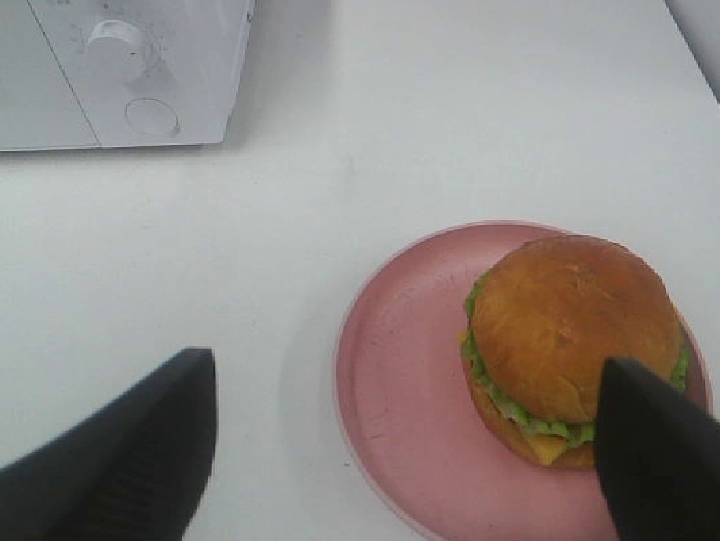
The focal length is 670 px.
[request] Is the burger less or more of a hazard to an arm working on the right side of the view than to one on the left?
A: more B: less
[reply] A
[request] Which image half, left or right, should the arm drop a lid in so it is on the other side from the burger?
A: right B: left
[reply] B
